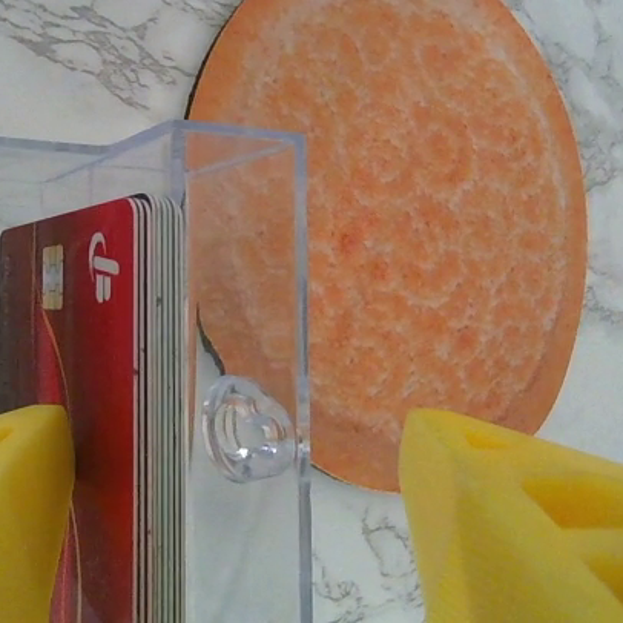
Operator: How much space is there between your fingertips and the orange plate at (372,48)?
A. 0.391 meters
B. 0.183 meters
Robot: B
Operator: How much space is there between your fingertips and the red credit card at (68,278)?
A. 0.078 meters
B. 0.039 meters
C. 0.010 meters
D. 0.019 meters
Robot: B
